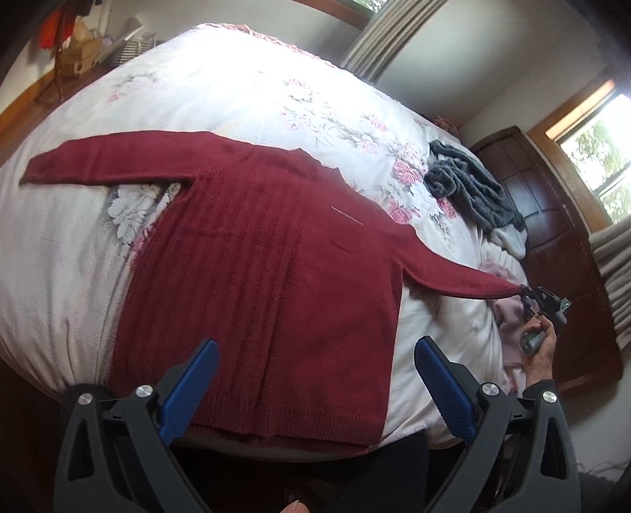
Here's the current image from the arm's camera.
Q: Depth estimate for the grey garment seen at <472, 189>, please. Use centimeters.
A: ~87.1 centimeters.
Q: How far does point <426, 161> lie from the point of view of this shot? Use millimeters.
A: ~954 millimeters.
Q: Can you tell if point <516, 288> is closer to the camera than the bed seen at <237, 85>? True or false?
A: True.
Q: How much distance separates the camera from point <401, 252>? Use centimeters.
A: ~55.3 centimeters.
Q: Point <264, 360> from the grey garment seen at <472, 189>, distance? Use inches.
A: ~40.8 inches.
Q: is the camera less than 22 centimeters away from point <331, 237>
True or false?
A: False.
